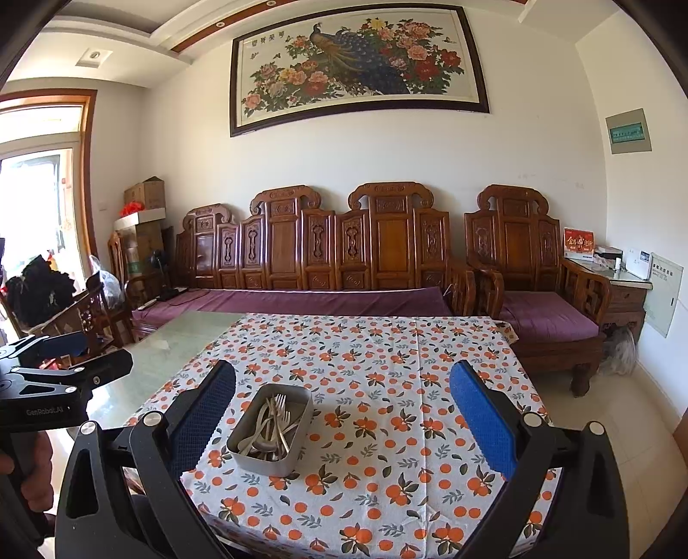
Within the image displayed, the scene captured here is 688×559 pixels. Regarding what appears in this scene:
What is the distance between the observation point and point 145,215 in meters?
1.65

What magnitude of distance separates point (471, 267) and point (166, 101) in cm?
287.2

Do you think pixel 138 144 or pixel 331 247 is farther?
pixel 138 144

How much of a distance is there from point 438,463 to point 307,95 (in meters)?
1.97

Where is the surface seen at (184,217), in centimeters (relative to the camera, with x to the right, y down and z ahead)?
(-132.8, -60.9, 188.5)

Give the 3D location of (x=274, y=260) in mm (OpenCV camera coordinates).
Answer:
(-463, -202, 1744)

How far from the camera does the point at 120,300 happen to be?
4.881ft

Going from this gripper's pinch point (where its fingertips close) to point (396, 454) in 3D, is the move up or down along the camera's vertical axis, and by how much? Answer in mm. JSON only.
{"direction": "down", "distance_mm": 265}

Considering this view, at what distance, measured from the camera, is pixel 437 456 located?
0.39 m

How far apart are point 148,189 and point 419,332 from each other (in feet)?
7.72

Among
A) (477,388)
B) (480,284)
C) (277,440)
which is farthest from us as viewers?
(480,284)

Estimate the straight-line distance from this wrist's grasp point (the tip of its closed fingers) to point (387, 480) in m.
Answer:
0.38

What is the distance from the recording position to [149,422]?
61 millimetres

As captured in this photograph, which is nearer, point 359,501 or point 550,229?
point 359,501

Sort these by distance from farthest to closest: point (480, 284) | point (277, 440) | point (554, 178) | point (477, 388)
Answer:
point (554, 178) → point (480, 284) → point (277, 440) → point (477, 388)

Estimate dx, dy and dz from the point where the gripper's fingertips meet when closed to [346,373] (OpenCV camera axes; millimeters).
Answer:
(9, 181, 545)

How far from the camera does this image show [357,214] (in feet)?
5.22

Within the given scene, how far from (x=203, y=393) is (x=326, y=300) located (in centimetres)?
139.9

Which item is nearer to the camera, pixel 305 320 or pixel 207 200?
pixel 305 320

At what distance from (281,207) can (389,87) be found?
1.09 meters

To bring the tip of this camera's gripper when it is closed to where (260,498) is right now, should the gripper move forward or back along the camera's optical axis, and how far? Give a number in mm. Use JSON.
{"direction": "forward", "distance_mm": 197}

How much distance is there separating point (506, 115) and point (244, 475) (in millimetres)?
2102

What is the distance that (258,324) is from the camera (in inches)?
38.84

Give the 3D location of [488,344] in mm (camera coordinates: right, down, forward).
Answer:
(454, 168, 723)

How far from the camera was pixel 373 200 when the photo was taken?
1552mm

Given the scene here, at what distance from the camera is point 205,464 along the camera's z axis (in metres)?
0.38

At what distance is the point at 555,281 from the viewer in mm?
1297
